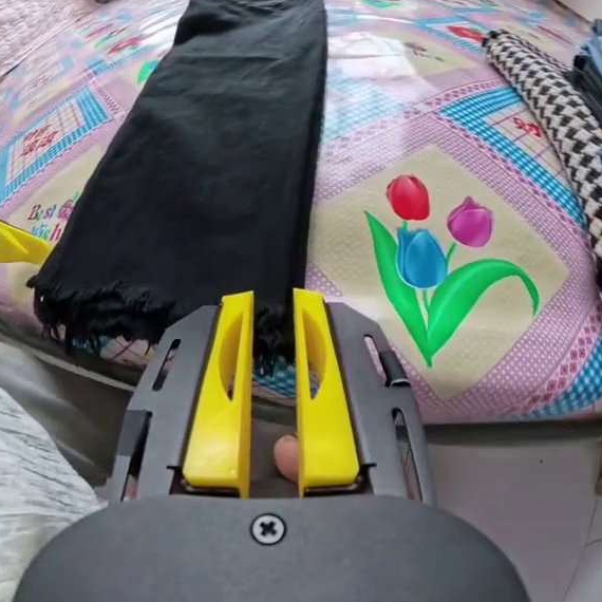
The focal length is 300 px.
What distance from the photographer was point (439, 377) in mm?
162

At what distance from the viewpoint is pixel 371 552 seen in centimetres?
4.0

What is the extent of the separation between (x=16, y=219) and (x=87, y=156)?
0.114m

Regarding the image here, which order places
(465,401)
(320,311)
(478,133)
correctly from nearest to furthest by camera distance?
(320,311), (465,401), (478,133)

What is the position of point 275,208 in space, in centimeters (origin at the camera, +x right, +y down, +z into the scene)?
(-1.7, -6.2, 19.5)

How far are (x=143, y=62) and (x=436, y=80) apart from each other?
1.426 ft

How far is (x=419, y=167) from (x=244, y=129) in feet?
0.488

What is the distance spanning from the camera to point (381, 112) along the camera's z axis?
243mm

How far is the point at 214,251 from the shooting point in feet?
0.611

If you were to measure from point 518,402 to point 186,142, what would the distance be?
32.3 centimetres

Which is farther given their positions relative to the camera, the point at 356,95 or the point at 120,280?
the point at 356,95

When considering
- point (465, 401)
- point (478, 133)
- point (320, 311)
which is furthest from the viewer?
point (478, 133)

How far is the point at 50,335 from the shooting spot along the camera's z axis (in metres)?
0.187

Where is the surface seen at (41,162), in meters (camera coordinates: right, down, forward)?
(-0.335, -0.186, 0.271)

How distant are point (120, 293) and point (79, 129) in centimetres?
29.9

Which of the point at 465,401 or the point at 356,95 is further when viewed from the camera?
the point at 356,95

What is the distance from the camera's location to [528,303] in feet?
0.570

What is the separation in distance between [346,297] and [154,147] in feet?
0.702

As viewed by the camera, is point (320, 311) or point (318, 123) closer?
point (320, 311)

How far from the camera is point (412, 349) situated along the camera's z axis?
16.9 cm

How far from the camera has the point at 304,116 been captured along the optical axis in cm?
22.7

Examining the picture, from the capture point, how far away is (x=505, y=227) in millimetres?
194

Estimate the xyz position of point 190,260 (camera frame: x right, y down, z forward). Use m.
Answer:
(-0.072, -0.027, 0.185)
